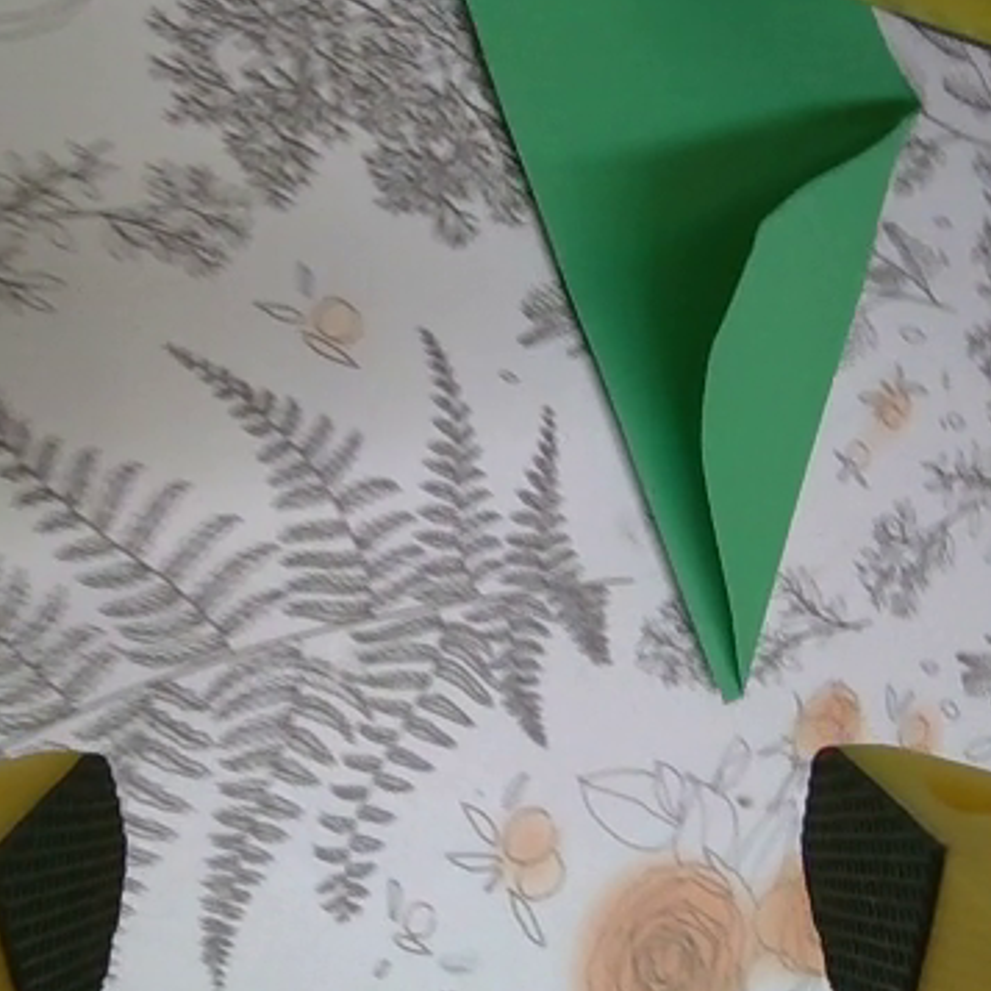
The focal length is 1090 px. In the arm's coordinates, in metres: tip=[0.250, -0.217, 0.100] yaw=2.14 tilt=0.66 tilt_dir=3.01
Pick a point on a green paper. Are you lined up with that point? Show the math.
Green paper: pixel (684, 79)
Where the gripper would land if lowered vertically: (213, 635)
Offset right in the picture ≈ 0.092 m
Offset up in the picture ≈ 0.100 m
Picture right, in the arm's axes = (cos(yaw), sin(yaw)) = (cos(2.14), sin(2.14)) = (-0.539, 0.842)
Picture up, in the arm's axes = (-sin(yaw), cos(yaw)) = (-0.842, -0.539)
Move = offset right × picture right + offset up × picture up = 0.092 × (-0.539, 0.842) + 0.100 × (-0.842, -0.539) = (-0.134, 0.024) m
New position = tip + move = (0.250, -0.217) + (-0.134, 0.024) = (0.116, -0.193) m
Distance to move = √((-0.134)² + 0.024²) = 0.136 m
Lined up (within 0.02 m)? 0.136 ≥ 0.02, so no
